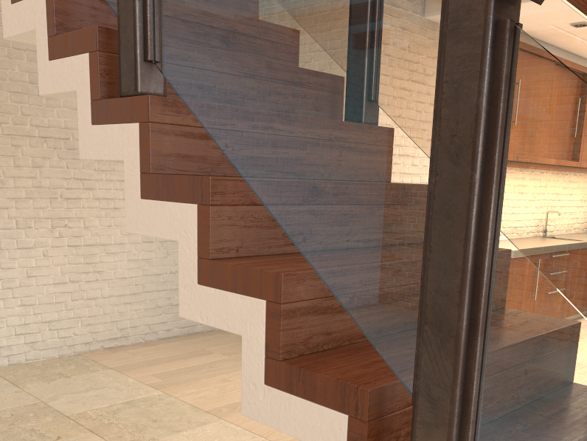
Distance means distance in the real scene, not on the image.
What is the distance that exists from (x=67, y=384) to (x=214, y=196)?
3.52 m

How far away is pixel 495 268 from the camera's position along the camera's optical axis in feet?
3.42

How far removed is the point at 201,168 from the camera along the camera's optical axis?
1.80 metres

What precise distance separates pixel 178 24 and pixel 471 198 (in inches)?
37.0

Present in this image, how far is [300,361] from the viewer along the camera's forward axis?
1359 mm

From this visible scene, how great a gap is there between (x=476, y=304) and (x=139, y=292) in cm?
494

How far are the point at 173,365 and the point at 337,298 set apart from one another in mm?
4020

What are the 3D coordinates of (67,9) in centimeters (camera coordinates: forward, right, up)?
(205, -66, 61)

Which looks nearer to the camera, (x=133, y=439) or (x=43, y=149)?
(x=133, y=439)

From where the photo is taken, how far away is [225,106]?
60.6 inches

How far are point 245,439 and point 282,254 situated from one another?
7.43ft

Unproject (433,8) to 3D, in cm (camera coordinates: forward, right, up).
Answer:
(113, 23, 35)

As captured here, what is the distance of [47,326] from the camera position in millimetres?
5122

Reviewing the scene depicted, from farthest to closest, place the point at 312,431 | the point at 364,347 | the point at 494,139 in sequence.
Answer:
the point at 364,347 → the point at 312,431 → the point at 494,139

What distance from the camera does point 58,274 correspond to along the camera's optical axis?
17.0 feet

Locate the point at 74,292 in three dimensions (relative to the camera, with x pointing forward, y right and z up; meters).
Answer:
(5.27, -1.77, -0.59)

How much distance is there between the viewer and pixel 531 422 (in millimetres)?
989

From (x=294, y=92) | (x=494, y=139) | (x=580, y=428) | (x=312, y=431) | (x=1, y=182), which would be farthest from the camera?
(x=1, y=182)

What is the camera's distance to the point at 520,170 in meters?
1.01

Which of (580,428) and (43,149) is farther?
(43,149)

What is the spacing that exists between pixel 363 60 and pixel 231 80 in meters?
0.39

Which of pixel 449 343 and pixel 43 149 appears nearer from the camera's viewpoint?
pixel 449 343

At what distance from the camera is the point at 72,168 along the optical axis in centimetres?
523
